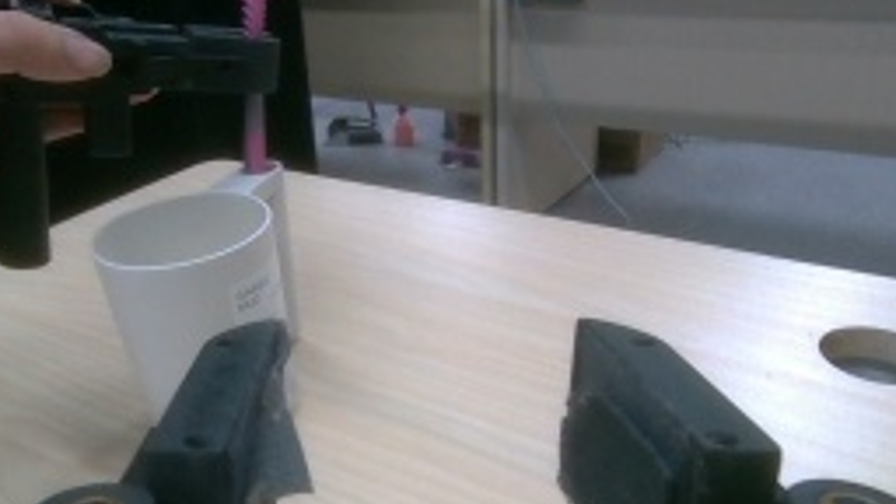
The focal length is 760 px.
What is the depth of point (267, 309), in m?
0.315
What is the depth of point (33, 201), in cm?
33.2
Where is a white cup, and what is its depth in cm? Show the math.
Location: (197, 302)
Opposite edges: (116, 324), (278, 269)
Size in pixels = sqrt((278 - 116)**2 + (324 - 269)**2) = 171 px
Actual size ~ 6.9 cm
Distance from the camera = focal length * actual size / size in pixels = 760 * 6.9 / 171 = 30.7 cm
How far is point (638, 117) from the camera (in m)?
1.597
